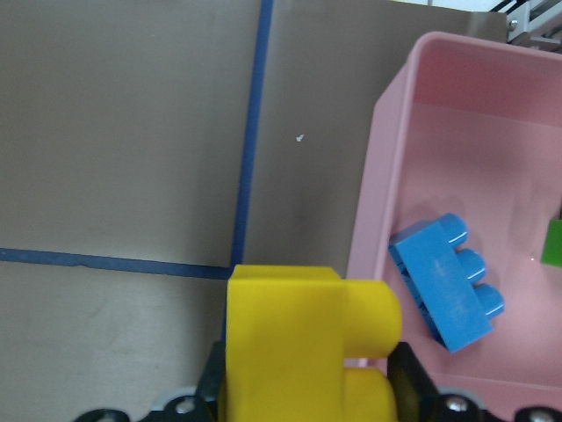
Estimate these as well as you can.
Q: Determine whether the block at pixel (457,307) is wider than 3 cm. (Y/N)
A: Y
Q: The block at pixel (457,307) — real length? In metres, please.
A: approx. 0.097 m
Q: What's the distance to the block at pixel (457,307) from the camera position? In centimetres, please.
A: approx. 30.9 cm
